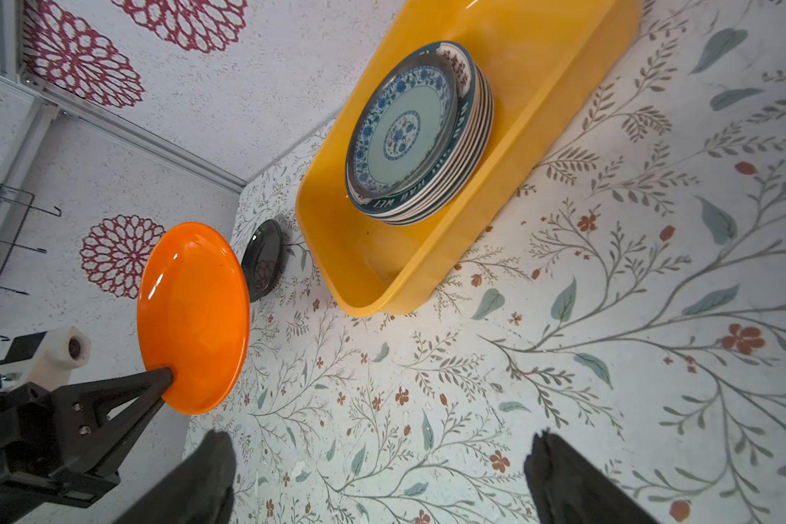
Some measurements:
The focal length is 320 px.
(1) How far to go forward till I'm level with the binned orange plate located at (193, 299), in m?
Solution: 0.19
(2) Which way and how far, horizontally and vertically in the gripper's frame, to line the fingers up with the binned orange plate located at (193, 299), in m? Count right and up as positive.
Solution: (-0.18, -0.07)
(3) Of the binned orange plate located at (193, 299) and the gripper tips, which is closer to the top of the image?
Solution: the binned orange plate located at (193, 299)
